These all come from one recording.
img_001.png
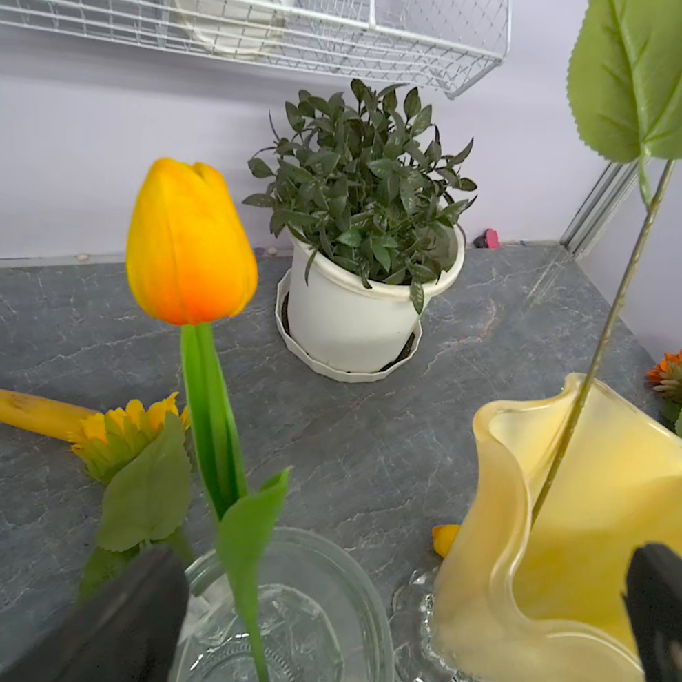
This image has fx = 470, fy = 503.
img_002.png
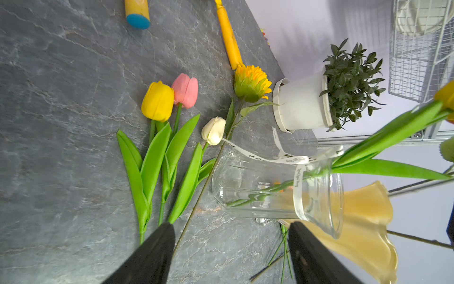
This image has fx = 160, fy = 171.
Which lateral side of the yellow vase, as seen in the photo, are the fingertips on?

left

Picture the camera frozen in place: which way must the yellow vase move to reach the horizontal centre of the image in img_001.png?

left

